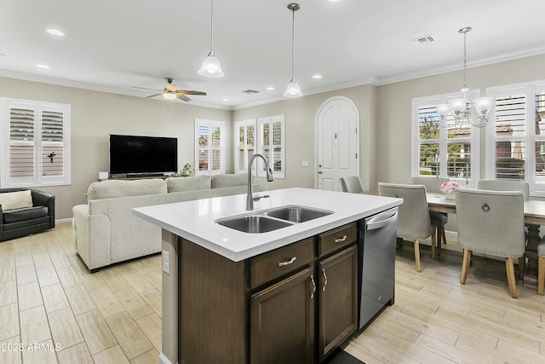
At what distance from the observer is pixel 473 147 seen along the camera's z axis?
14.2ft

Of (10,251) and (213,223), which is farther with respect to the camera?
(10,251)

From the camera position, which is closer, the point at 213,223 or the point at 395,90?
the point at 213,223

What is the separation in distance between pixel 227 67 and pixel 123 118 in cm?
300

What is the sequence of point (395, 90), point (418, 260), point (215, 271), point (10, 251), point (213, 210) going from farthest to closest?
1. point (395, 90)
2. point (10, 251)
3. point (418, 260)
4. point (213, 210)
5. point (215, 271)

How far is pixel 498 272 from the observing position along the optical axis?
10.2 feet

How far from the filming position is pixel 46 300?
2.48 m

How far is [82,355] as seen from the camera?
1804 mm

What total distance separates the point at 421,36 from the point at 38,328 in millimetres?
4770

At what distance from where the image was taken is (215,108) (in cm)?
783

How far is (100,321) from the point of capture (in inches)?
85.7

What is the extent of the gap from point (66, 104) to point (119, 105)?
0.95 m

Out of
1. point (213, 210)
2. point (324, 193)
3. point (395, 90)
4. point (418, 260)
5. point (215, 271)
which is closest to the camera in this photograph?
point (215, 271)

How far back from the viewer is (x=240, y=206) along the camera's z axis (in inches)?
79.4

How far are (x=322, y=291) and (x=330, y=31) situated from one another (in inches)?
117

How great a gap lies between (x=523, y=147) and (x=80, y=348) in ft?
18.1

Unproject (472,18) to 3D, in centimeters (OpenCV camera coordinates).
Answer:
(213, -174, 297)

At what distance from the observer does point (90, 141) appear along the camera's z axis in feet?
18.9

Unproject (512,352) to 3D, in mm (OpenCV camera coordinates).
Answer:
(1580, 1123, 1843)

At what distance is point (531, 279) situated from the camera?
2732 millimetres

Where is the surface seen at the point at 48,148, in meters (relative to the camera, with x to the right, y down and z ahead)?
(-4.26, -0.63, 5.33)

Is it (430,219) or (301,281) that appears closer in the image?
(301,281)

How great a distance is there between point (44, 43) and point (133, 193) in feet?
7.88
